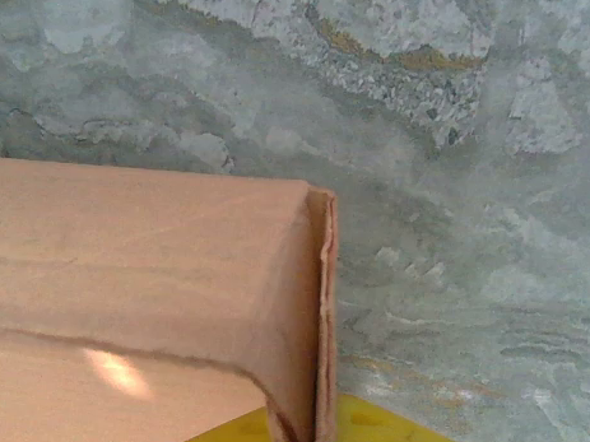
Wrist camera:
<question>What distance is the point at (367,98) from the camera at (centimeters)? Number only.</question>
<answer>11.2</answer>
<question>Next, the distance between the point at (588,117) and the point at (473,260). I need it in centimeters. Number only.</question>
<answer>3.8</answer>
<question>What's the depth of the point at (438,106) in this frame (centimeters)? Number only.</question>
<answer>10.9</answer>
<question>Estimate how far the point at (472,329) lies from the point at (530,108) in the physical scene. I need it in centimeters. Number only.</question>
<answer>5.1</answer>
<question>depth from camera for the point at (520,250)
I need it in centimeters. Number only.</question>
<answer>11.0</answer>
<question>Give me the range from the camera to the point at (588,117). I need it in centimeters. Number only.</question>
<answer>10.3</answer>
